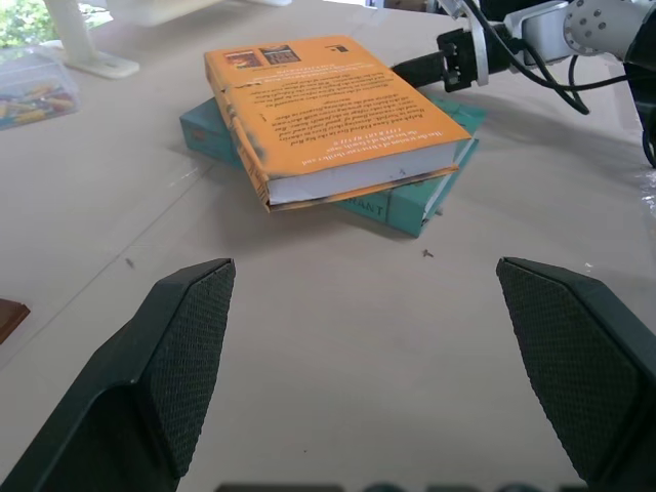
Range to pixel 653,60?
33.2 cm.
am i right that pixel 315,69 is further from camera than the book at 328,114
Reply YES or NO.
YES.
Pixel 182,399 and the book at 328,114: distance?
27.4 cm.
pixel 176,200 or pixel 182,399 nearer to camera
Pixel 182,399.
